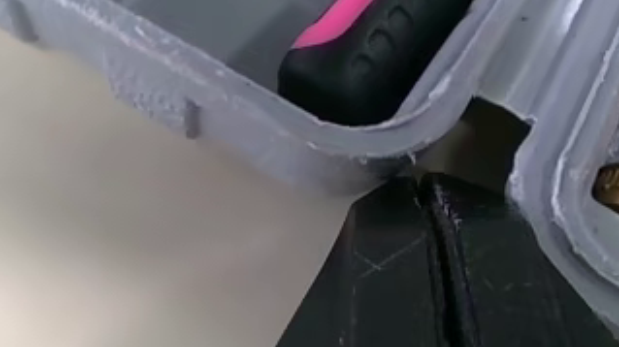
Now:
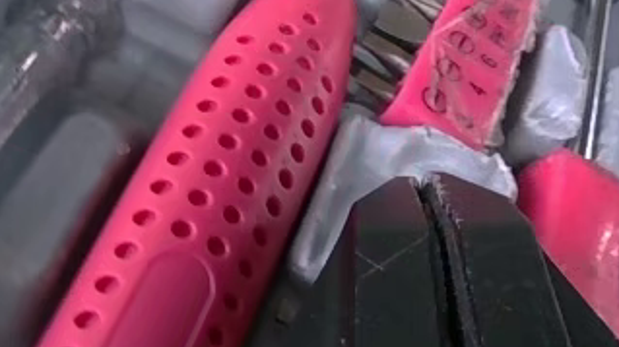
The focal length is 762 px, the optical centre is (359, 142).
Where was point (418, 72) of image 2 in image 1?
out of view
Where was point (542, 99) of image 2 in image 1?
out of view
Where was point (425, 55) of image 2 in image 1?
out of view
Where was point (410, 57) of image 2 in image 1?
out of view
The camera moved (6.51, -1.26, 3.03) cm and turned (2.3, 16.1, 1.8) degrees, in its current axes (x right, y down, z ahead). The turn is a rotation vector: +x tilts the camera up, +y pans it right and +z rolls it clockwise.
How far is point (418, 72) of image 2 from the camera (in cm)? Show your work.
Match in image 1: out of view, so can't triangulate
Depth by eye ≈ 12.2 cm
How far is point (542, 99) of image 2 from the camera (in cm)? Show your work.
Match in image 1: out of view, so can't triangulate
Depth by eye ≈ 13.4 cm
